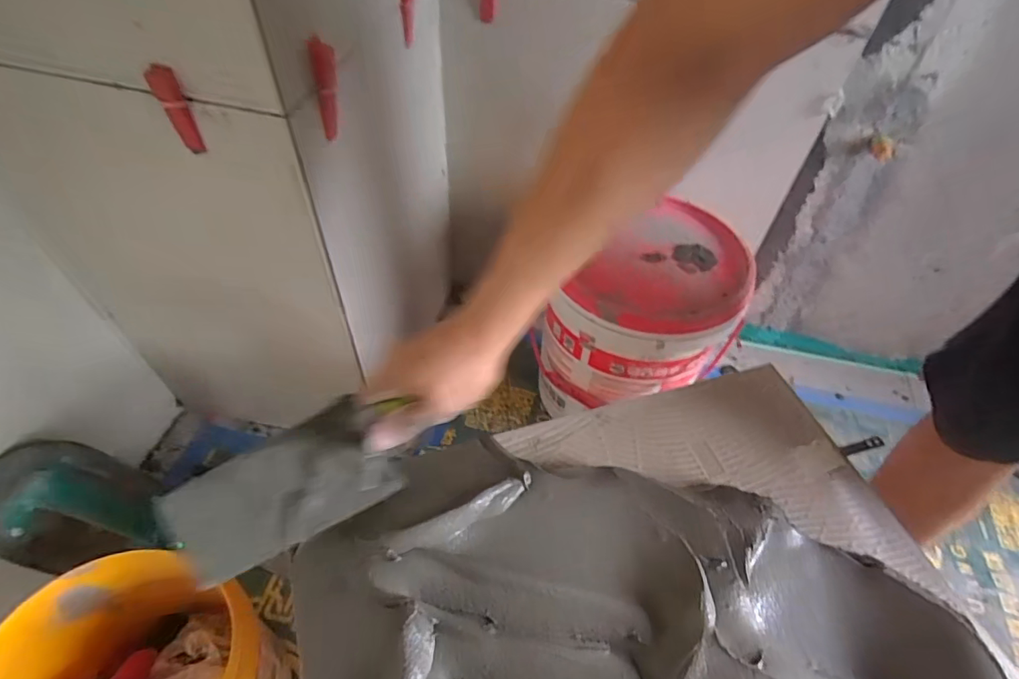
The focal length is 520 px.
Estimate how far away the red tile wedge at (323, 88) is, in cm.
50.4
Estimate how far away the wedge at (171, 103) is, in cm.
47.0
